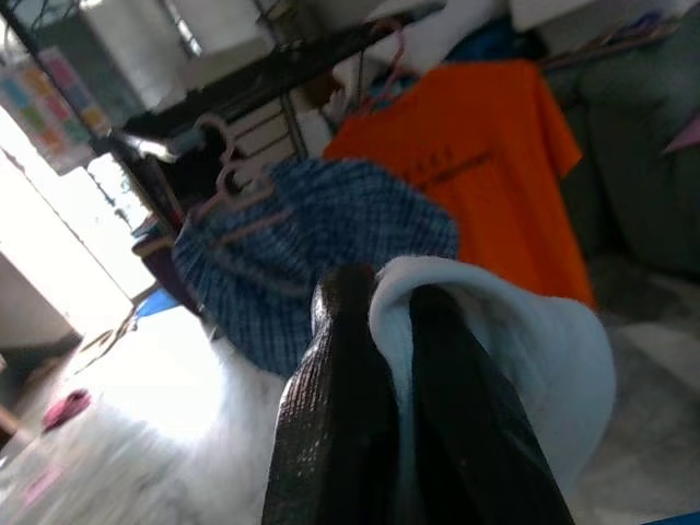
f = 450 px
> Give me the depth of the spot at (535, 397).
That's 0.083m.
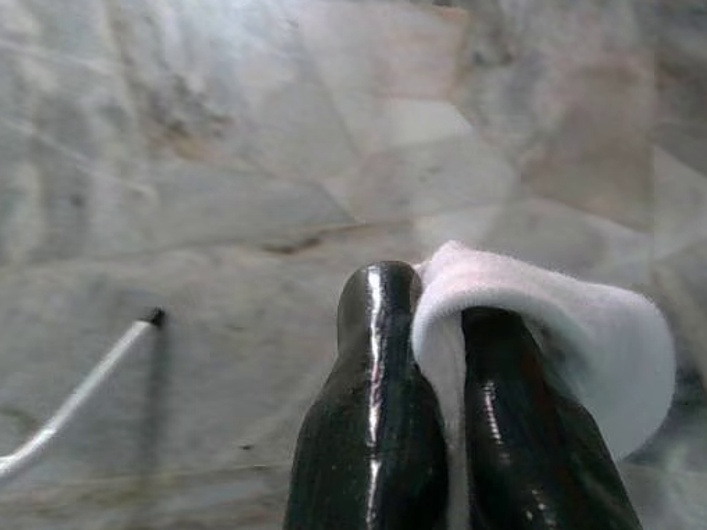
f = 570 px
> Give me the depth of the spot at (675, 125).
That's 0.792m.
